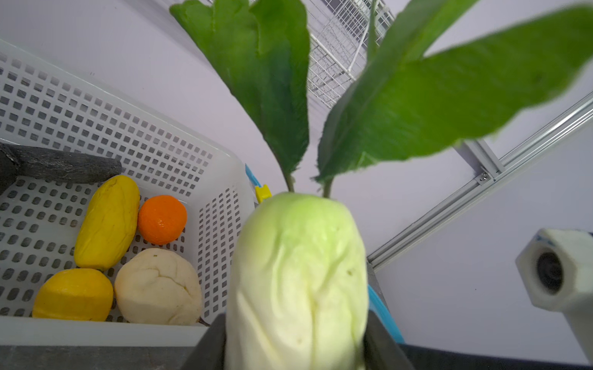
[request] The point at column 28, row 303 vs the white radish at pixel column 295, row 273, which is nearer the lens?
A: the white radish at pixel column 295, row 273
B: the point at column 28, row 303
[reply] A
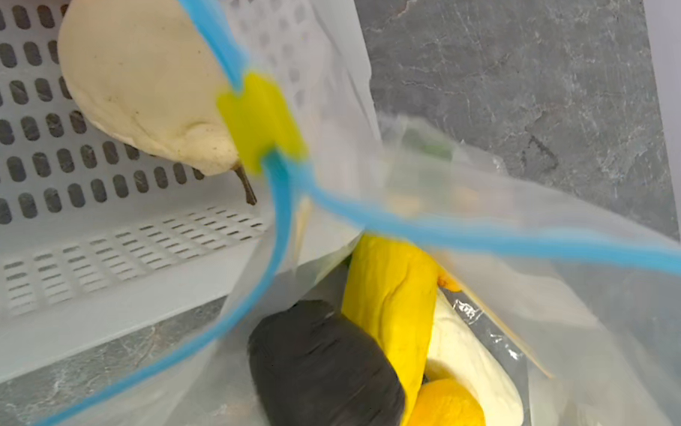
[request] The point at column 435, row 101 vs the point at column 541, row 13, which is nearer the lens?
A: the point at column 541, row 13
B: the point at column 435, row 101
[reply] B
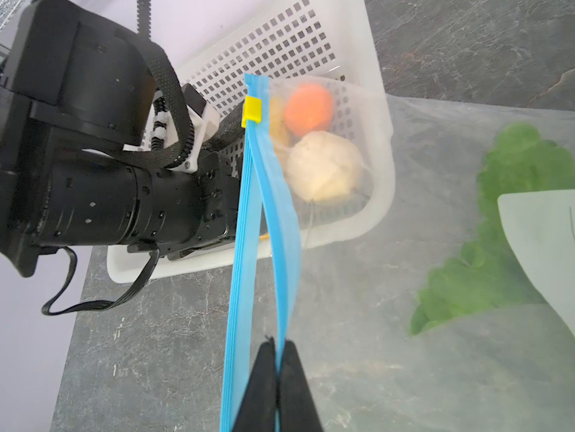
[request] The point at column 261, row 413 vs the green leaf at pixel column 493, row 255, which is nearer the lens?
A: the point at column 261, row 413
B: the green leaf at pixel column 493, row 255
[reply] A
